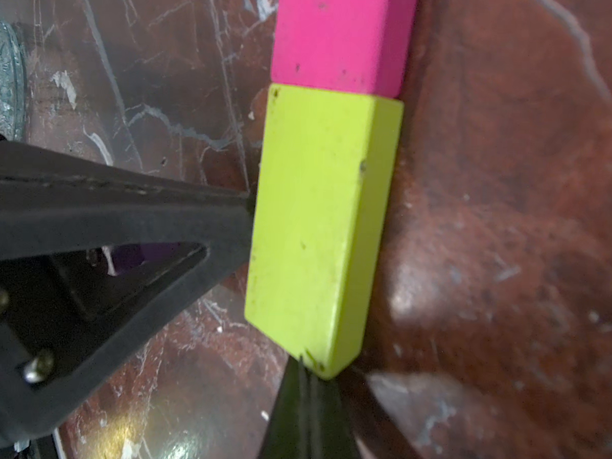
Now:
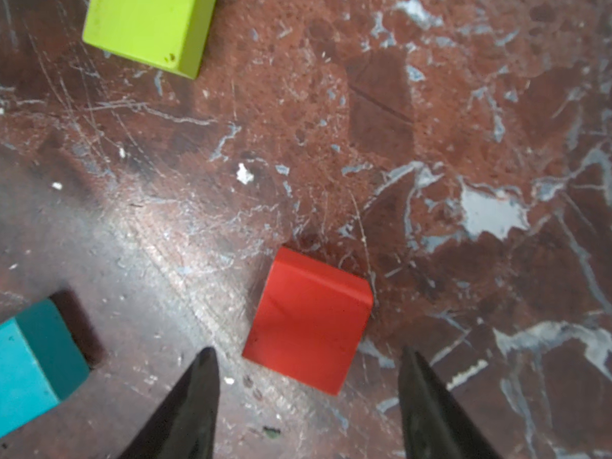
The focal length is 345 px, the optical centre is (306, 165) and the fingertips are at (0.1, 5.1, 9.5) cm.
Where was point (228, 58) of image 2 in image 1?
[420, 304]
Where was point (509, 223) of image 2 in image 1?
out of view
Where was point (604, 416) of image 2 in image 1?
out of view
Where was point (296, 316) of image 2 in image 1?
out of view
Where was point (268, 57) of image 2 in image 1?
[484, 310]
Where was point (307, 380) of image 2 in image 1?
out of view
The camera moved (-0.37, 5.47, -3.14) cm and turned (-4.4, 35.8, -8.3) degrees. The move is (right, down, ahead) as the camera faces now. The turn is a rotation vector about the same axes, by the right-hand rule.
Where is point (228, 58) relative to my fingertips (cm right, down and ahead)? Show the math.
In image 1: (420, 304)
Lens distortion: small
Corrected for the turn = (420, 304) rotated by (4.4, -35.8, 8.3) degrees = (178, 274)
Parallax in y = 274 - 58 = 216 px
Pixels from centre = 274 - 165 = 109 px
Depth = (focal length * move down - pixels from centre * move ahead) / parallax = (345 * 5.47 - 109 * (-3.14)) / 216 = (1887.15 - (-342.26)) / 216 = 2229.41 / 216 = 10.3 cm
Right of the camera: about -2.3 cm
Down from the camera: about -3.0 cm
Offset = (right, down, depth) - fingertips = (-2.3, -3.0, 10.3) - (0.1, 5.1, 9.5) = (-2.4, -8.1, 0.8) cm
Is that point where the fingertips would close? no
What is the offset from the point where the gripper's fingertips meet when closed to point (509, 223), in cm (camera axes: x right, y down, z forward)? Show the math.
In image 1: out of view, so can't triangulate
Depth: about 10.7 cm
Right of the camera = (x - centre x) * depth / focal length = (509 - 306) * 10.7 / 345 = 6.3 cm
Down from the camera = (y - centre y) * depth / focal length = (223 - 165) * 10.7 / 345 = 1.8 cm
Offset = (right, down, depth) - fingertips = (6.3, 1.8, 10.7) - (0.1, 5.1, 9.5) = (6.2, -3.3, 1.2) cm
Is that point where the fingertips would close? no
